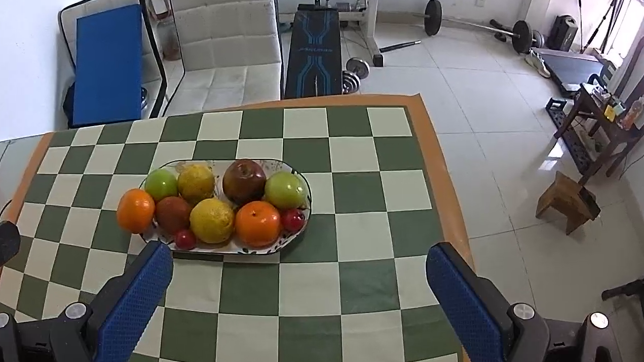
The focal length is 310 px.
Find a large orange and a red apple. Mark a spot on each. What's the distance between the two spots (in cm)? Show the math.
Large orange: at (256, 218), depth ~ 38.8 cm
Red apple: at (293, 218), depth ~ 40.0 cm
Gap in the image plane ~ 4.7 cm
Depth gap = 40.0 - 38.8 = 1.2 cm
Straight-line distance = sqrt(gap in the image plane**2 + depth gap**2) = sqrt(4.7**2 + 1.2**2) = 4.9 cm
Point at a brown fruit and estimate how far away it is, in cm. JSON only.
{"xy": [172, 212], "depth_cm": 39.3}
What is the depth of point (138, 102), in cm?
98.6
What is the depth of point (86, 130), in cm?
57.9
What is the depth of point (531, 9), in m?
1.882
